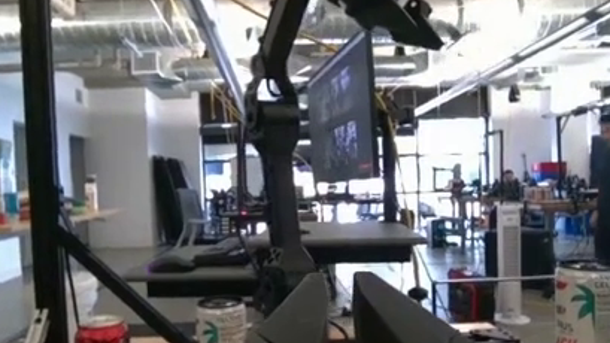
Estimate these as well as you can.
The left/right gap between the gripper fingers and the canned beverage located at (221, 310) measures 10 cm to the left.
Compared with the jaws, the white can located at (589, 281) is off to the right.
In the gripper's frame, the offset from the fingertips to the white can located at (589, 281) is 26 cm to the right, 16 cm down and 29 cm forward.
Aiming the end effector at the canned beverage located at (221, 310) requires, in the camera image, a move down.
